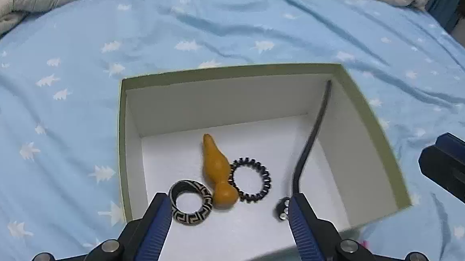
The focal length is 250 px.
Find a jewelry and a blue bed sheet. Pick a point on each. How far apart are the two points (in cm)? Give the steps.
Jewelry: at (182, 186), depth ~ 26.7 cm
Blue bed sheet: at (27, 179), depth ~ 24.4 cm
Gap across the image ~ 21.3 cm
Depth gap = 26.7 - 24.4 = 2.3 cm
Distance = sqrt(gap across the image**2 + depth gap**2) = sqrt(21.3**2 + 2.3**2) = 21.4 cm
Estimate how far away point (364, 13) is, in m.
0.566
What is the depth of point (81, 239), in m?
0.224
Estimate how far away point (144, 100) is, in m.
0.236
